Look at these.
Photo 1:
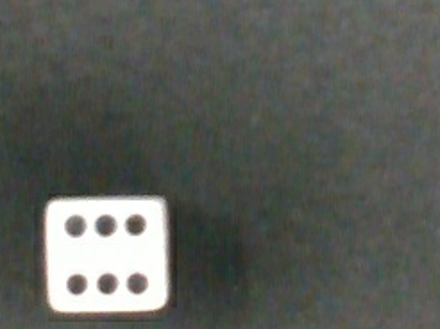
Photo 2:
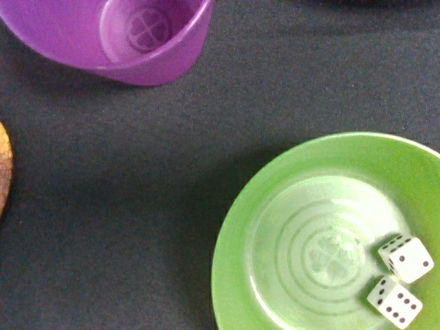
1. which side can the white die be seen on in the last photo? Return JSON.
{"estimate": "right"}
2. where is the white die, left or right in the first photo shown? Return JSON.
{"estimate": "left"}
